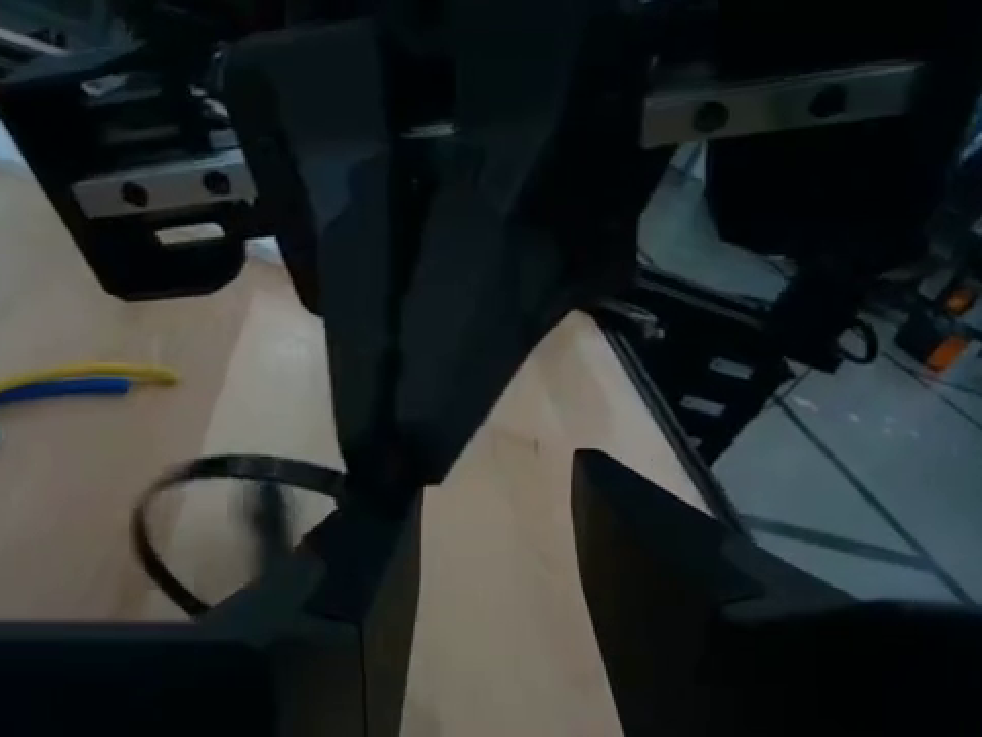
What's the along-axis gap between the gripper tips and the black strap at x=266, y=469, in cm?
11.9 cm
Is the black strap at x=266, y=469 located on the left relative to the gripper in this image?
Yes
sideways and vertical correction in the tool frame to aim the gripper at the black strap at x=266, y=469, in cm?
Left: 6.9 cm / down: 6.0 cm
